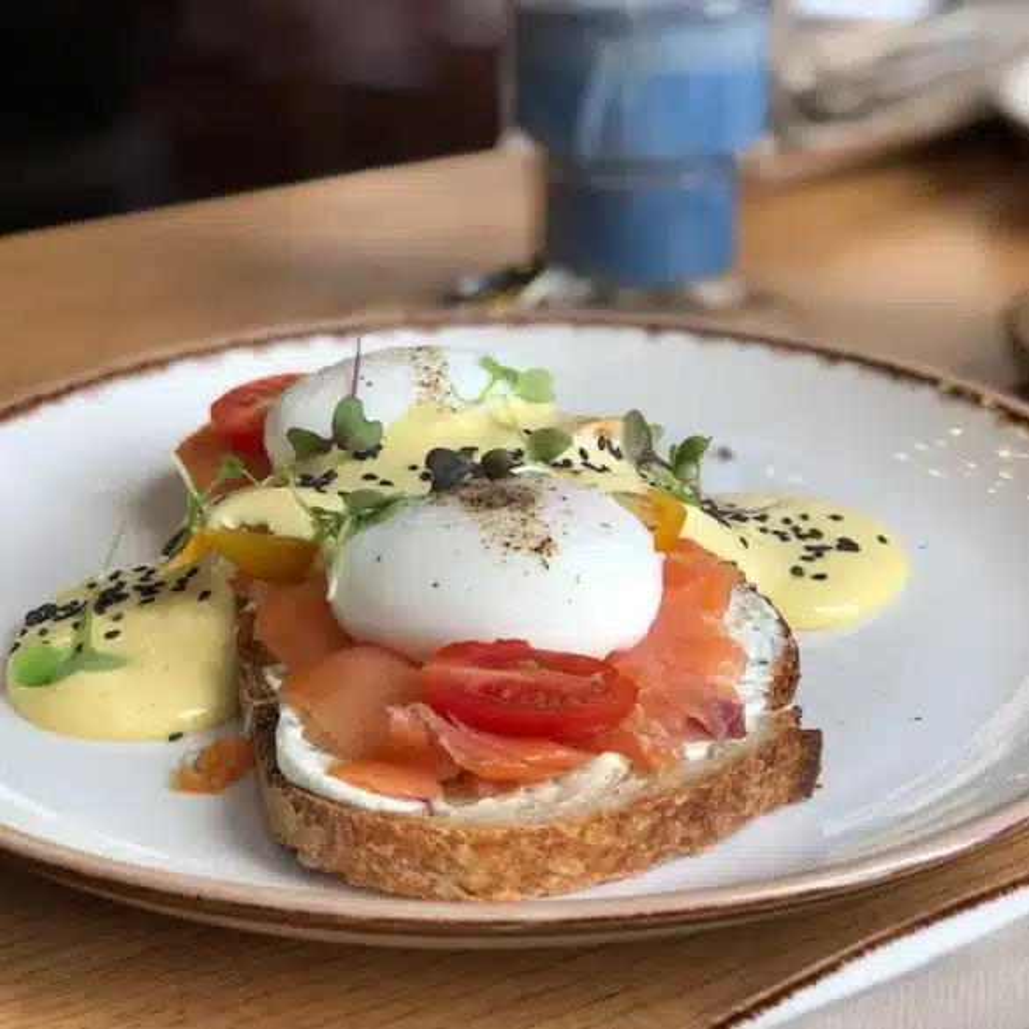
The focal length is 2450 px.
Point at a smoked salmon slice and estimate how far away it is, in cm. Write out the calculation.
Location: (690, 651)
Opposite edges: (688, 739), (692, 544)
Size in the image = √((692 - 688)² + (739 - 544)²) = 195 px
Real size ≈ 3.8 cm
Depth = focal length · real size / size in the image = 2450 · 3.8 / 195 = 47.7 cm
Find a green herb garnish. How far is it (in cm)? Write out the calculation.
Location: (71, 655)
Opposite edges: (34, 686), (124, 523)
Size in the image = √((124 - 34)² + (686 - 523)²) = 186 px
Real size ≈ 3.7 cm
Depth = focal length · real size / size in the image = 2450 · 3.7 / 186 = 48.7 cm
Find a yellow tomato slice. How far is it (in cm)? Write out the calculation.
Location: (264, 554)
Opposite edges: (204, 535), (312, 563)
Size in the image = √((312 - 204)² + (563 - 535)²) = 112 px
Real size ≈ 2.3 cm
Depth = focal length · real size / size in the image = 2450 · 2.3 / 112 = 50.3 cm
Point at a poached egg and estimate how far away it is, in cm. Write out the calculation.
Location: (502, 570)
Opposite edges: (329, 577), (660, 563)
Size in the image = √((660 - 329)² + (577 - 563)²) = 331 px
Real size ≈ 6.3 cm
Depth = focal length · real size / size in the image = 2450 · 6.3 / 331 = 46.6 cm
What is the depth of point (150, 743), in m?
0.480
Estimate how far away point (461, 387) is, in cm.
56.7
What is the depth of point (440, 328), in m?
0.655
